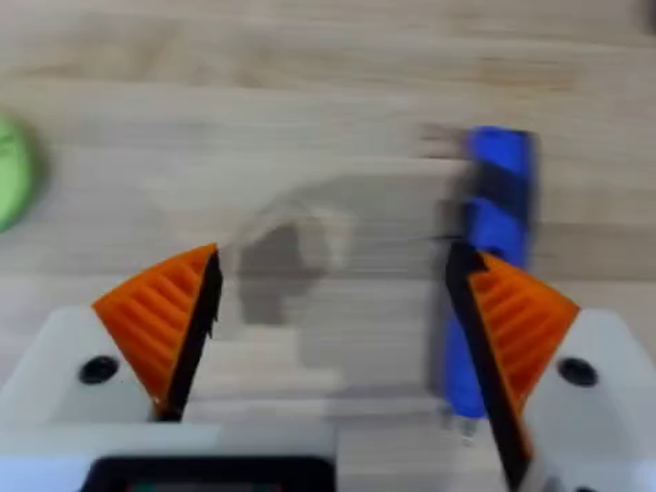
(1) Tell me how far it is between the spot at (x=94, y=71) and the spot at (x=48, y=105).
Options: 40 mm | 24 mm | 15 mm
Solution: 40 mm
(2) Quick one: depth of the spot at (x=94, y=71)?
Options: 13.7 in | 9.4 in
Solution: 13.7 in
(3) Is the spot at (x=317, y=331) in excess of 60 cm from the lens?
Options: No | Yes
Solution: No
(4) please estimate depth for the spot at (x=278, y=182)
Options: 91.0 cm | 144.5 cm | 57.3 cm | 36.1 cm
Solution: 36.1 cm
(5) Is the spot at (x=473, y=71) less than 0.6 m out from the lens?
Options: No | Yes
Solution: Yes
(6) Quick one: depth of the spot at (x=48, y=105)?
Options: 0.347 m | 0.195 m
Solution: 0.347 m
